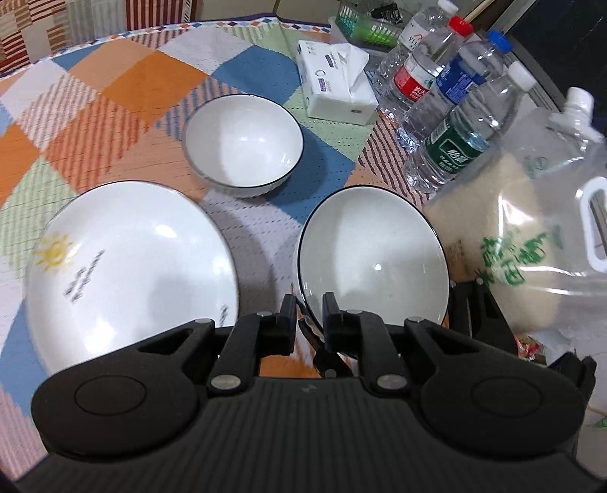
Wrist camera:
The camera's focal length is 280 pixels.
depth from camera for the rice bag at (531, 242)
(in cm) About 22.0 cm
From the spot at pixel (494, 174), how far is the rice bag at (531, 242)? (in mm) About 83 mm
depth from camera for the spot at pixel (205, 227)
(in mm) About 227 mm
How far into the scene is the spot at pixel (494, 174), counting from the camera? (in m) About 0.248 m
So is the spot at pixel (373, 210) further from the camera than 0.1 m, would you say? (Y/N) Y
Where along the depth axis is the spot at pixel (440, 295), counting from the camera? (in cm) About 18.6 cm
